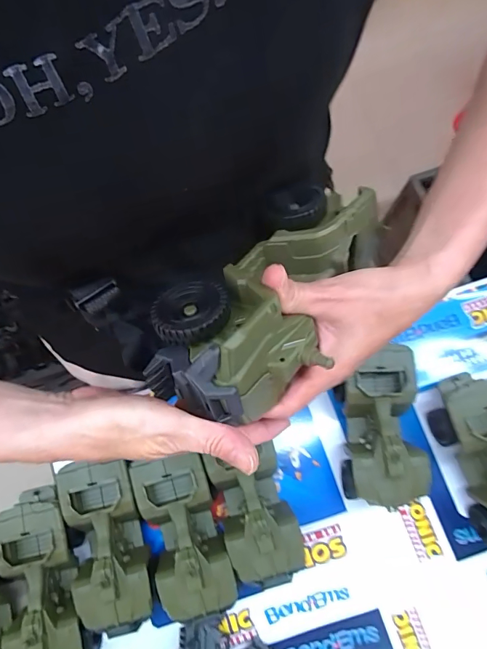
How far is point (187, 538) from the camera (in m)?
0.417
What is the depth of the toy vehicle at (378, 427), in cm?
47.0
